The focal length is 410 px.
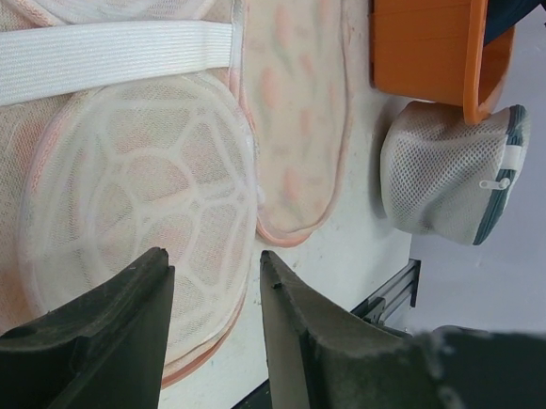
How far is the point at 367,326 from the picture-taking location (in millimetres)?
81

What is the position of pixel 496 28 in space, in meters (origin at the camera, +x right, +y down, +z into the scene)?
(0.223, -0.177, 0.436)

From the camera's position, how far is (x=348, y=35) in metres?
0.382

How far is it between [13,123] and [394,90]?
1.285 ft

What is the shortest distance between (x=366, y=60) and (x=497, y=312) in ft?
1.765

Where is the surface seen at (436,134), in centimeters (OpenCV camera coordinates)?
(17.7, -7.6, 46.8)

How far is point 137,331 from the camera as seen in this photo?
3.68 inches

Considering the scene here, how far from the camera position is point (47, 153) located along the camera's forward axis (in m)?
0.137

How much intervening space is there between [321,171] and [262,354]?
0.553 feet

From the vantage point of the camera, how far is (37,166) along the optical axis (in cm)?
13.5

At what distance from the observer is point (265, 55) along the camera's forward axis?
0.927 feet

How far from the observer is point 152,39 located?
0.164 meters

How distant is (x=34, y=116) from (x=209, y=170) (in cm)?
10.6

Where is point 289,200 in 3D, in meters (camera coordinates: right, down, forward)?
(0.012, -0.003, 0.333)

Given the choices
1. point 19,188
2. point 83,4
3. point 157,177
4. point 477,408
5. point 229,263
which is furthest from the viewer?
point 229,263

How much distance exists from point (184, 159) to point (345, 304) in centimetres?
34.6

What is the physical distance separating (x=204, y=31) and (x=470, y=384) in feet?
0.635

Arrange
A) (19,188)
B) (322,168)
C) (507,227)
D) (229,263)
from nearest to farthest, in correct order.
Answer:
(19,188)
(229,263)
(322,168)
(507,227)

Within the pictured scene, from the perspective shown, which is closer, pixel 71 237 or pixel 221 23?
pixel 71 237

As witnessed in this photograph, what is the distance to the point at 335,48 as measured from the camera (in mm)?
370

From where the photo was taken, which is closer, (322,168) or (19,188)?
(19,188)

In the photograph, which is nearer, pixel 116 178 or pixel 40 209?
pixel 40 209

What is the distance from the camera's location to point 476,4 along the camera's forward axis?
0.351 m
